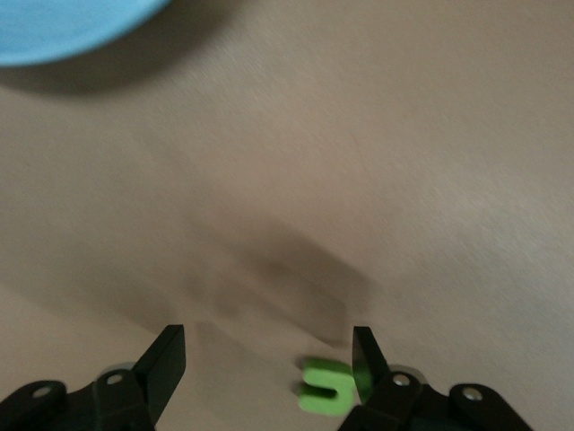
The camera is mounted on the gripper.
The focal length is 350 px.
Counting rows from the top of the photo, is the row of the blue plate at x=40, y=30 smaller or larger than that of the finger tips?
smaller
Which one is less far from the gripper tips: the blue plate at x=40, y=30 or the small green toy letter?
small green toy letter
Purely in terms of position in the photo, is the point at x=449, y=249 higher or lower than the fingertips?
higher
